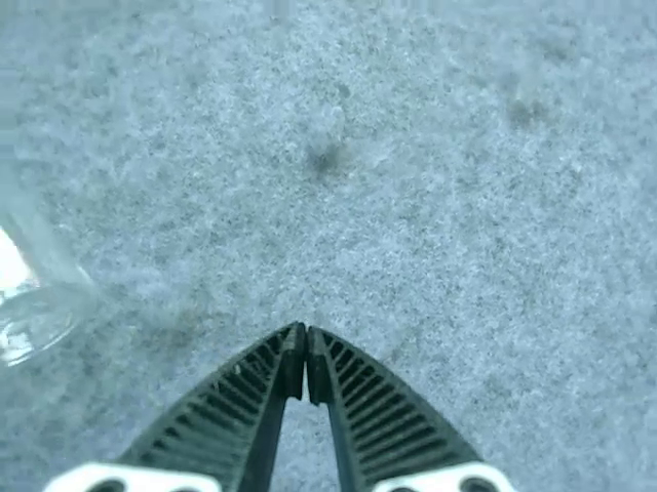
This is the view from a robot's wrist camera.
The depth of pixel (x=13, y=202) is 6.1 in.
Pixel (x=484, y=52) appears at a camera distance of 8.8 in.
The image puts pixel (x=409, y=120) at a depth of 7.8 in.
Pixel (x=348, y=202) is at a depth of 7.0 in.
